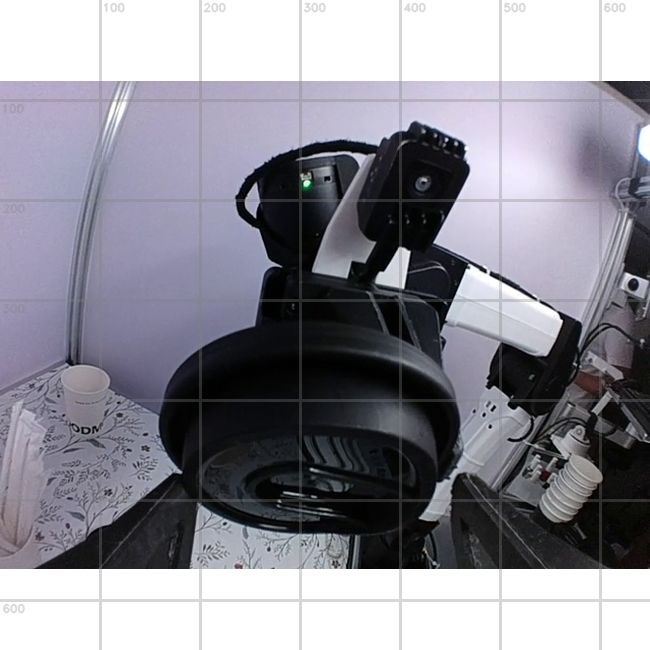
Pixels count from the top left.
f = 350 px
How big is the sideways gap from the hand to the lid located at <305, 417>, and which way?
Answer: Left 4 millimetres
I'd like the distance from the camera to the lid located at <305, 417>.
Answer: Around 66 millimetres
